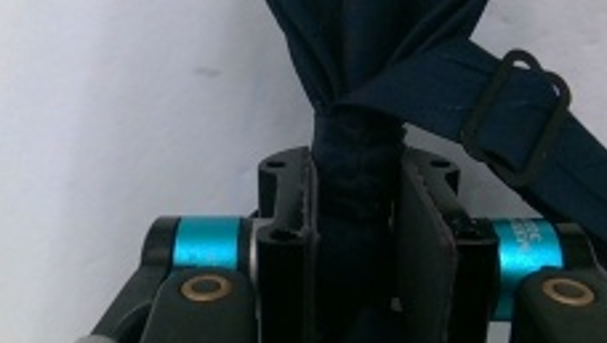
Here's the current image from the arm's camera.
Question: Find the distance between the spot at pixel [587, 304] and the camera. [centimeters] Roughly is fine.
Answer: 7 centimeters

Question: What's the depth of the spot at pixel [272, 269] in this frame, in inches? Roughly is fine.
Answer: 3 inches

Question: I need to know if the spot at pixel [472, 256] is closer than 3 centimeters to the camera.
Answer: No

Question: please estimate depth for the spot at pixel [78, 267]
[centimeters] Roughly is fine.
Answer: 13 centimeters

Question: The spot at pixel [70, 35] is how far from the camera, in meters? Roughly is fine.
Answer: 0.13 meters

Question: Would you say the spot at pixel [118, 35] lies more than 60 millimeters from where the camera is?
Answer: Yes

